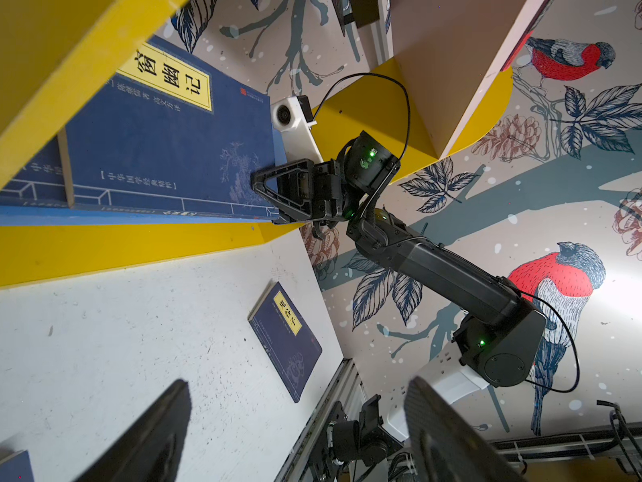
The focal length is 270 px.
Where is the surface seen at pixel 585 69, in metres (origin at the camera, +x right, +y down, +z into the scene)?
(0.611, -0.376, 0.683)

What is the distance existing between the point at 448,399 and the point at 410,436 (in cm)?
43.5

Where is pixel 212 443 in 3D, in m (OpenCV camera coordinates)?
(-0.137, 0.236, 0.332)

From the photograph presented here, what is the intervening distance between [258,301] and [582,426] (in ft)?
2.721

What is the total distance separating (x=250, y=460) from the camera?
1.246ft

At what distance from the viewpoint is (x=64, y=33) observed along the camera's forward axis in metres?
0.066

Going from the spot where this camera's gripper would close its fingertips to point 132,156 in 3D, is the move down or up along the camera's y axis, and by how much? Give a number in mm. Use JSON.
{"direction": "up", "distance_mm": 100}

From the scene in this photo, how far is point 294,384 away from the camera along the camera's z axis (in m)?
0.533

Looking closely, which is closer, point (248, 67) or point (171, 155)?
point (171, 155)

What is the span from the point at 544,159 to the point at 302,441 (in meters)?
0.811

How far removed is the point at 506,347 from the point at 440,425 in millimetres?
391

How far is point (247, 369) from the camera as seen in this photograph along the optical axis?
1.429 feet

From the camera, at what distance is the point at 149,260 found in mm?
327

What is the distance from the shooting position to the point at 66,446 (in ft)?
0.688

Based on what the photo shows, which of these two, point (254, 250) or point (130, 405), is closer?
point (130, 405)

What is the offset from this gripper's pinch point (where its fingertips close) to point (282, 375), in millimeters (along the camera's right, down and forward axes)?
(-66, 188, 417)

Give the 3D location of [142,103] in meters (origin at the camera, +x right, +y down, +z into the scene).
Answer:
(-0.123, -0.088, 0.173)

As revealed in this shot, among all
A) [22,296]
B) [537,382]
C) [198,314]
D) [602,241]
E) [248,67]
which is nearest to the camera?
[22,296]

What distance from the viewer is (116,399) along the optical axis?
25.3cm

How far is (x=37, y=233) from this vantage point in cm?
22.7

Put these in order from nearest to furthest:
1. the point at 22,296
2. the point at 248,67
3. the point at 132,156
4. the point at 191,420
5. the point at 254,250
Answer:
the point at 132,156
the point at 22,296
the point at 191,420
the point at 254,250
the point at 248,67

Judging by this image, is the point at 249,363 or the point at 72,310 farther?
the point at 249,363

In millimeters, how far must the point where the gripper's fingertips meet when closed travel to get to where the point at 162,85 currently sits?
211

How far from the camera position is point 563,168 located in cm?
69.6

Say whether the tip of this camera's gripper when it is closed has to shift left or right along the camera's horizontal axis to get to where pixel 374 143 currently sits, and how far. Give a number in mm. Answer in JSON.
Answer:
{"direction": "right", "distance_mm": 77}

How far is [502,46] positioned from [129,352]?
405 millimetres

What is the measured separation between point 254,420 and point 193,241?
274 millimetres
